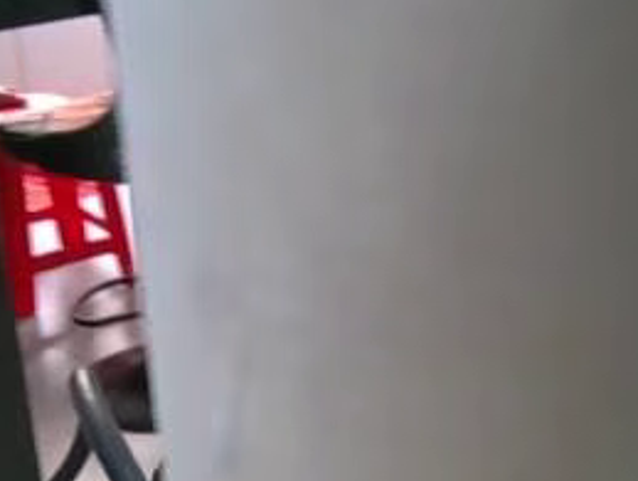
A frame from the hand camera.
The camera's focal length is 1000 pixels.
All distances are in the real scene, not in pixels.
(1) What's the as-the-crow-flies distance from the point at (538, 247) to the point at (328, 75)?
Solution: 0.5 inches
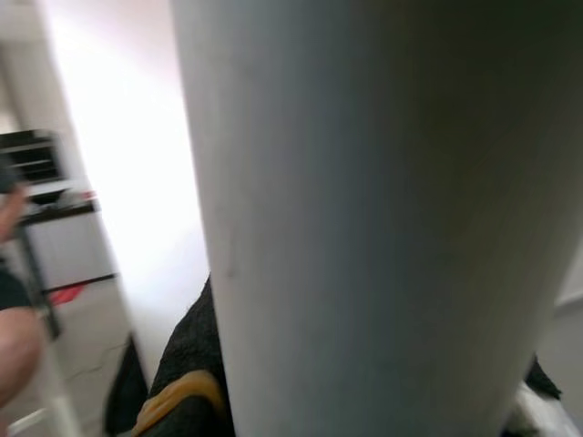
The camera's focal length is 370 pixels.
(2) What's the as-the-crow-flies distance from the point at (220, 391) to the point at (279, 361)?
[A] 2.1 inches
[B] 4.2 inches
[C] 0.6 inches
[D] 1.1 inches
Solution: C
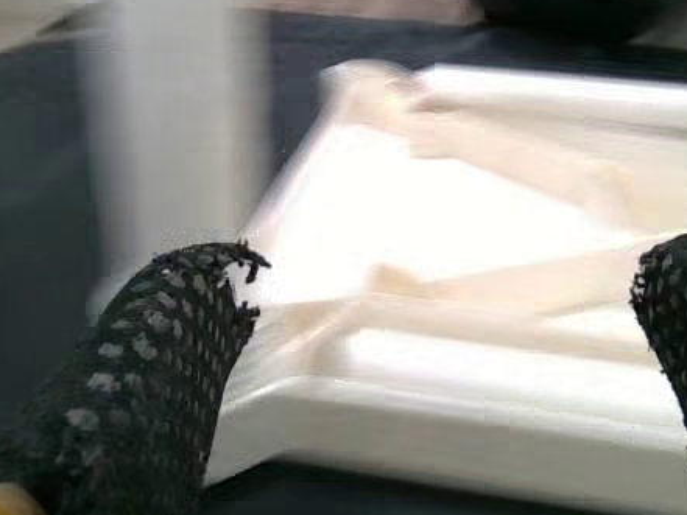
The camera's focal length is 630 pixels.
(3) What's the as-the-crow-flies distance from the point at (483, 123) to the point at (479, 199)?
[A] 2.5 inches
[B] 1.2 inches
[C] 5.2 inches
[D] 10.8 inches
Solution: A
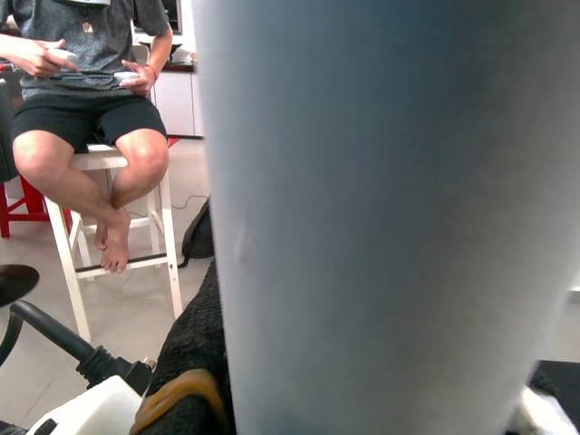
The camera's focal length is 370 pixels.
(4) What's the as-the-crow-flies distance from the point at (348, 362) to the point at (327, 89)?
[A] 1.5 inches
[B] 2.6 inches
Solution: A
